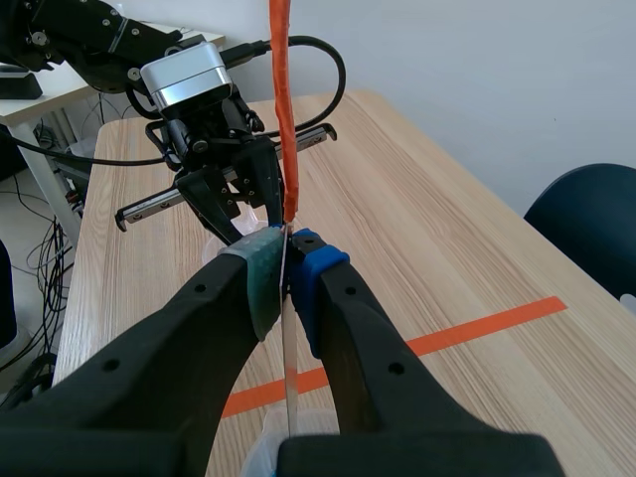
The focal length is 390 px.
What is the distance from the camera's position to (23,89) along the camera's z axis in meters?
0.848

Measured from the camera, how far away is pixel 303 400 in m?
0.353

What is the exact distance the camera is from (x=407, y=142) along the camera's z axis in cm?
72.3

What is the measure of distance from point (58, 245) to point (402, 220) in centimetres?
113.6

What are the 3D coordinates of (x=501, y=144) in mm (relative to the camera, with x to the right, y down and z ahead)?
(459, -238, 1002)

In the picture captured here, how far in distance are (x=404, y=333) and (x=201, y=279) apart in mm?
350

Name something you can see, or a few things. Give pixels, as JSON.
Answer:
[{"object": "plate", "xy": [262, 459]}]

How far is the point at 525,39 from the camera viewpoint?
0.847 meters

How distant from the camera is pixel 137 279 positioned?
46.5 centimetres

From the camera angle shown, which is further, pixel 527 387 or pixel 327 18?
pixel 327 18

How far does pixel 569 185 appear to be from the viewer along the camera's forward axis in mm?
566

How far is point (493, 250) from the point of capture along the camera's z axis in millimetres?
502

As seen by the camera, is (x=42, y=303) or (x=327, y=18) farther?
(x=42, y=303)

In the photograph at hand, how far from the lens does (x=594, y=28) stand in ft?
2.534

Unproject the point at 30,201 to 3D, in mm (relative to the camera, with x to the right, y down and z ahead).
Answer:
(-1354, -162, 1766)

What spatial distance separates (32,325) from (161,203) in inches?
51.17

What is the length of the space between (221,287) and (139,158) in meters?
0.674

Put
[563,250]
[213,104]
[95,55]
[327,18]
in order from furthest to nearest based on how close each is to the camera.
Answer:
[327,18]
[563,250]
[95,55]
[213,104]
